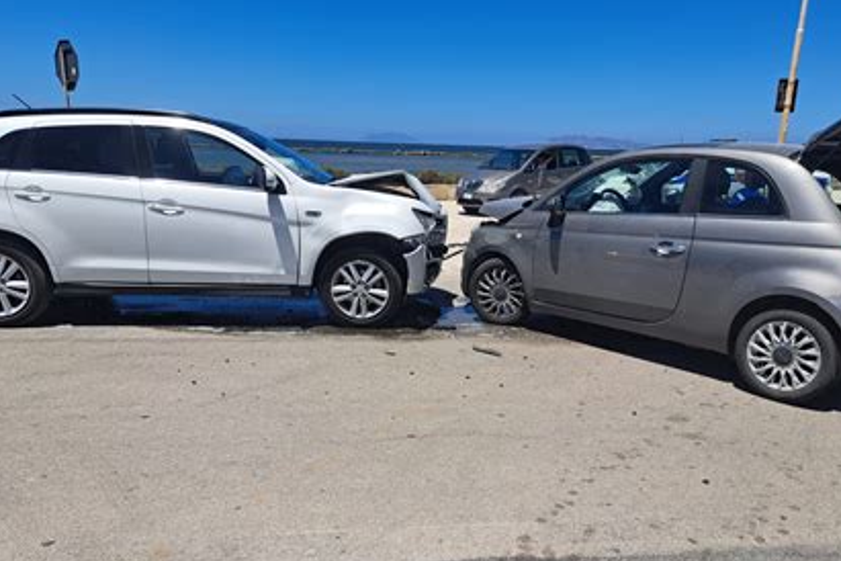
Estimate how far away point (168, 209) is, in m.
6.586
